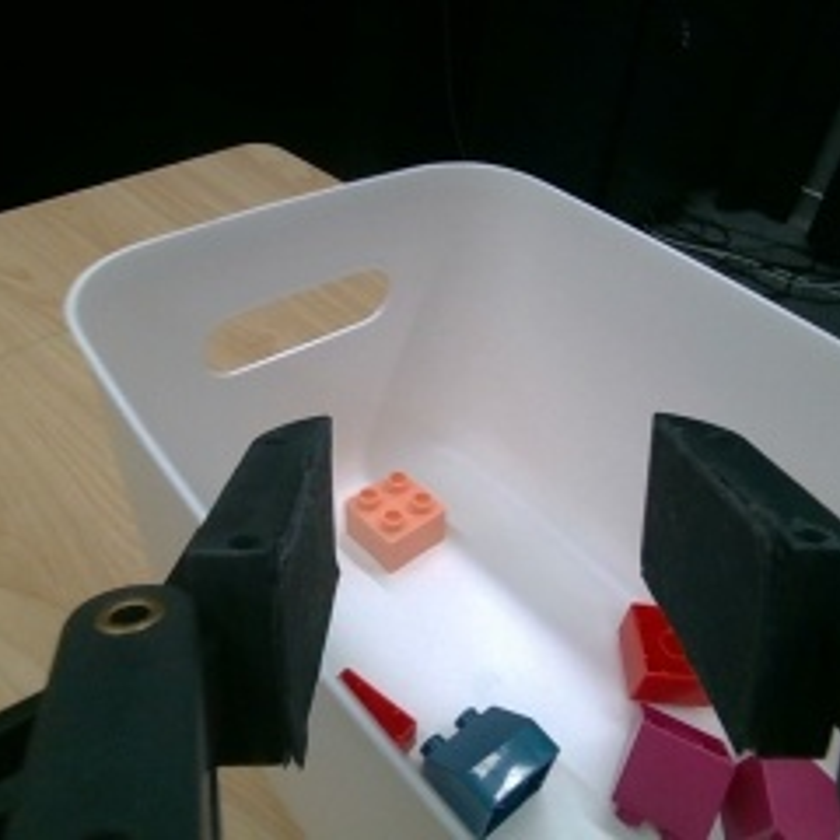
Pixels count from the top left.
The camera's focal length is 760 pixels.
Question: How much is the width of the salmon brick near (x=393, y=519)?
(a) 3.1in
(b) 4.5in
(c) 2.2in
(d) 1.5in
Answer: (d) 1.5in

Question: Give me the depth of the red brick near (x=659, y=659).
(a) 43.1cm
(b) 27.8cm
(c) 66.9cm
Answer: (b) 27.8cm

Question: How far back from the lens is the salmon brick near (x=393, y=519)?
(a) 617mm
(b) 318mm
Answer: (b) 318mm

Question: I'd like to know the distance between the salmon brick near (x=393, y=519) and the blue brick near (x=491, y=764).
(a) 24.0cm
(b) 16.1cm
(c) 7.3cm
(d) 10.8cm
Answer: (d) 10.8cm

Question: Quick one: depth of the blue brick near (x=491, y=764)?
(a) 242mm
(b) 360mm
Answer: (a) 242mm

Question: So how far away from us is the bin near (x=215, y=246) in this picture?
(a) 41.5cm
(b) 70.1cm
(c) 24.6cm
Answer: (c) 24.6cm

